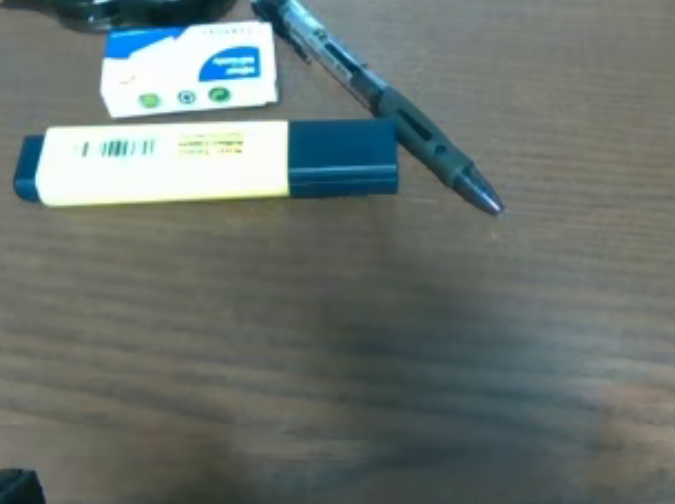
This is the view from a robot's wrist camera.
Question: Suppose a toy car drives from the white eraser straight to the photo's left side. Does it have to cross the middle of the photo?
Answer: no

Question: Suppose a toy car drives from the white eraser straight to the photo's left side. Does it have to cross the middle of the photo?
Answer: no

